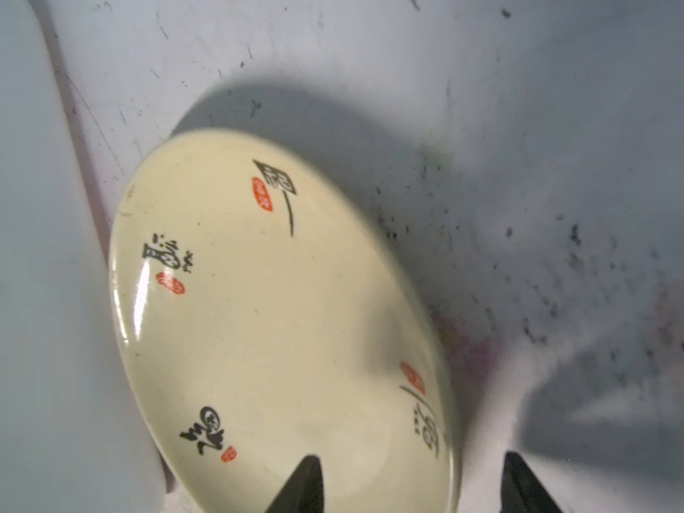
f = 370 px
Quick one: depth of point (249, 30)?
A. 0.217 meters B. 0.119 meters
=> B
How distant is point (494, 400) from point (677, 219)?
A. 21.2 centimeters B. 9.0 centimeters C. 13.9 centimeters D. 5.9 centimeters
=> D
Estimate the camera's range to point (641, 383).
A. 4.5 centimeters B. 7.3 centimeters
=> B
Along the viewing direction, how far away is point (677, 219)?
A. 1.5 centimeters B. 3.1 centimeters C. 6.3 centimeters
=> C
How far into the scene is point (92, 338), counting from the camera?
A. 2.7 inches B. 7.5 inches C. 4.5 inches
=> B
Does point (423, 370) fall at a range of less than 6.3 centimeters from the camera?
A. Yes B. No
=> B
